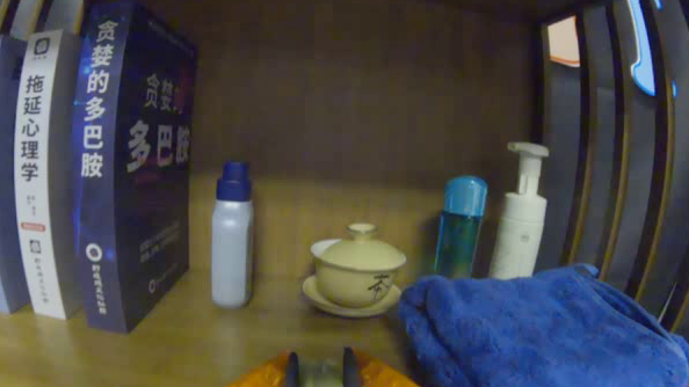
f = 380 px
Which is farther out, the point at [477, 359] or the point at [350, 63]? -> the point at [350, 63]
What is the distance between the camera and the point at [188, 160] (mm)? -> 355 mm
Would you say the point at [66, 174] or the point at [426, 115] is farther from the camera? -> the point at [426, 115]
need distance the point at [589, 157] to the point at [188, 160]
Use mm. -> 391 mm
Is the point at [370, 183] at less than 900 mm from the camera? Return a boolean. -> true
